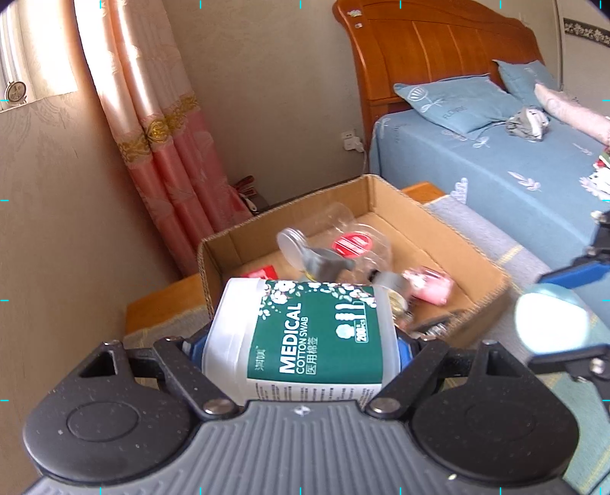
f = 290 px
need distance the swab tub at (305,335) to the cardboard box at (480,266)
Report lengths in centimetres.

20.9

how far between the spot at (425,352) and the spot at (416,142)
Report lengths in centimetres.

101.1

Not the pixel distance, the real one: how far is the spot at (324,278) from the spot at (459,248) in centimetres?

14.3

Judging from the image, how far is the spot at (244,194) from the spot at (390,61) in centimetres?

90.0

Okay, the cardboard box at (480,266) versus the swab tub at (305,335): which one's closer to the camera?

swab tub

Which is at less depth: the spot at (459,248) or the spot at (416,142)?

spot at (459,248)

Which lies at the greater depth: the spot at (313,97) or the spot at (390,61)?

spot at (313,97)

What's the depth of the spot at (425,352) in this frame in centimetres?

9.1

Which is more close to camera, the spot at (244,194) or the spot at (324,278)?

spot at (324,278)

